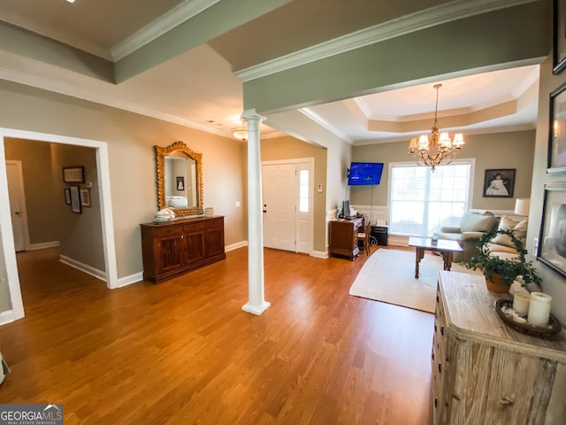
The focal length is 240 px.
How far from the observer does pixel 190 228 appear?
166 inches

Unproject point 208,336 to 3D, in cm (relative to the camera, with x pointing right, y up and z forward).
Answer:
(-77, -126, 242)

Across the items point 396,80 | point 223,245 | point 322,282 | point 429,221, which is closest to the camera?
point 396,80

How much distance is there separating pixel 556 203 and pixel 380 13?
5.17 feet

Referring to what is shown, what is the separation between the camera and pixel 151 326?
2598mm

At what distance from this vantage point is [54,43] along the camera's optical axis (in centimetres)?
228

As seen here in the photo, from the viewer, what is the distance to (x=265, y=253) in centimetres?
546

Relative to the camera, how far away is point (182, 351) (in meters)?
2.20

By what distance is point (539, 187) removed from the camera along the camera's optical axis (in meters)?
1.42

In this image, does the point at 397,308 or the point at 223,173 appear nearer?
the point at 397,308

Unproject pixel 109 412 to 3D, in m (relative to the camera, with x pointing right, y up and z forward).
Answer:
(-1.18, -1.35, 1.60)

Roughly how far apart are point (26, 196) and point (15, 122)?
4408 millimetres

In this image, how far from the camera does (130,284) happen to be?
369 centimetres

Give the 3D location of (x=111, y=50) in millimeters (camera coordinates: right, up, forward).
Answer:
(-1826, 1722, 2523)

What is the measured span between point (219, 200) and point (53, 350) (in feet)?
11.7

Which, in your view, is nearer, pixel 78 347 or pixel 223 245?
pixel 78 347

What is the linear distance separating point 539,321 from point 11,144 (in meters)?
8.70

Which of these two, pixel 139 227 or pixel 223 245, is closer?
pixel 139 227

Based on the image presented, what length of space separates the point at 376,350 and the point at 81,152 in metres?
5.03

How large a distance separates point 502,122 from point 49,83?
7.15 m

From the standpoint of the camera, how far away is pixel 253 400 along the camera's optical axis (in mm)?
1695

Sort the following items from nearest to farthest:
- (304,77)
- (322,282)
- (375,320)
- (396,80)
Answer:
(396,80) → (304,77) → (375,320) → (322,282)

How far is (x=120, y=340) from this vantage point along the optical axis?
2.36 m
